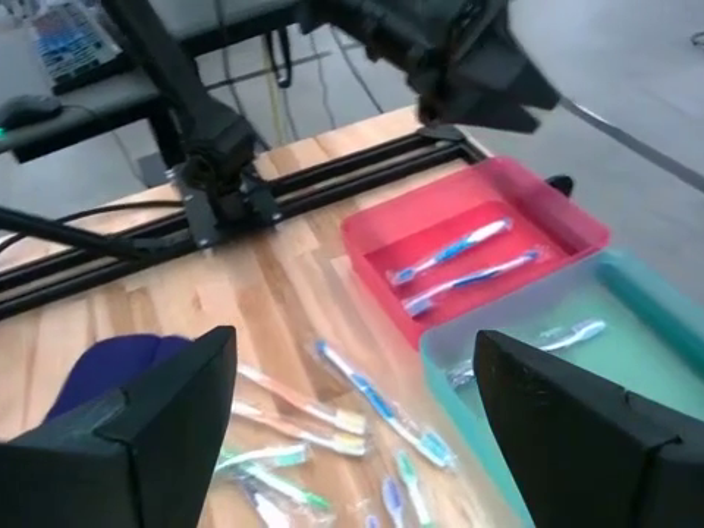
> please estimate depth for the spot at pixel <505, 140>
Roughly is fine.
226 cm
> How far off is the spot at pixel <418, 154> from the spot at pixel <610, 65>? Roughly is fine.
244 cm
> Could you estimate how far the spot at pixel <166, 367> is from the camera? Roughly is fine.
8 cm
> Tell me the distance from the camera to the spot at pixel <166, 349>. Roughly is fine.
54 cm
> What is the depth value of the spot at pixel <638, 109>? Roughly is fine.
234 cm
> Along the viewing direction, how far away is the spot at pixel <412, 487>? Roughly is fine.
43 cm
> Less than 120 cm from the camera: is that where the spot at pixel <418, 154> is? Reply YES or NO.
YES
